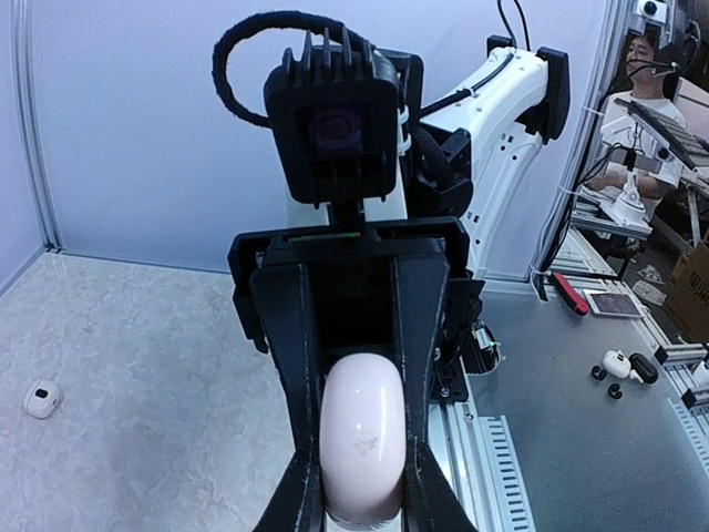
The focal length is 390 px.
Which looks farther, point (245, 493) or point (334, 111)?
point (245, 493)

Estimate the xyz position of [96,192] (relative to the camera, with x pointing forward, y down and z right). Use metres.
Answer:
(0.638, -0.145, -0.503)

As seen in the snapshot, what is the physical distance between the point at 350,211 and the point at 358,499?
108 millimetres

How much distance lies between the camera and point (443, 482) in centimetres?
7.2

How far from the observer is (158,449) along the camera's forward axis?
364 mm

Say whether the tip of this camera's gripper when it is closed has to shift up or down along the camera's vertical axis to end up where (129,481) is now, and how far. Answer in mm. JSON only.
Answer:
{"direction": "down", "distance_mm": 176}

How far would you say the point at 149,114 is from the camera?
566 mm

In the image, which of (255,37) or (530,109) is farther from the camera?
(255,37)

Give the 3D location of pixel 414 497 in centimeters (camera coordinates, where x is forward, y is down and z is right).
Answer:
(6.8, 4.6, 1.2)

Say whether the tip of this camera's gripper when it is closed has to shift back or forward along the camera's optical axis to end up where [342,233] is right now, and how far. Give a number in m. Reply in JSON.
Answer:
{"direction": "forward", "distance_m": 0.064}

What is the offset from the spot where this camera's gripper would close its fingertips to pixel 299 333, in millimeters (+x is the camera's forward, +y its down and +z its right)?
(28, -30, -19)

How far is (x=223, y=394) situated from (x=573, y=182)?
65.1cm

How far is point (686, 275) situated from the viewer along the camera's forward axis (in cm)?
209.0

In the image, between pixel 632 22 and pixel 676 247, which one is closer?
pixel 632 22

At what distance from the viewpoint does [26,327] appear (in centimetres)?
45.6

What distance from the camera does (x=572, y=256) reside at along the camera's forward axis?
866 millimetres

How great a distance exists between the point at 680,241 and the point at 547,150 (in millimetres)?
3473

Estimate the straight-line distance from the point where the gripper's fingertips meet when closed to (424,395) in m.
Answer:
0.026

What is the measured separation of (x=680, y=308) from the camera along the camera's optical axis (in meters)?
2.077

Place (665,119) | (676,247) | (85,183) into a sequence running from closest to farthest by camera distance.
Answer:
(665,119) < (85,183) < (676,247)

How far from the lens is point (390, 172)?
0.390 ft

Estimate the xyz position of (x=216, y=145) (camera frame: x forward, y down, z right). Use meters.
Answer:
(0.603, -0.201, -0.231)

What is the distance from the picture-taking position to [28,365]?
0.404 m

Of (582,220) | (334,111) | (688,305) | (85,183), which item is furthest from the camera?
(688,305)

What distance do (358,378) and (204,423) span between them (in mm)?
391

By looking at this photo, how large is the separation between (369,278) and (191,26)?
57.4 centimetres

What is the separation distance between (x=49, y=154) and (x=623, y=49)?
3.527 ft
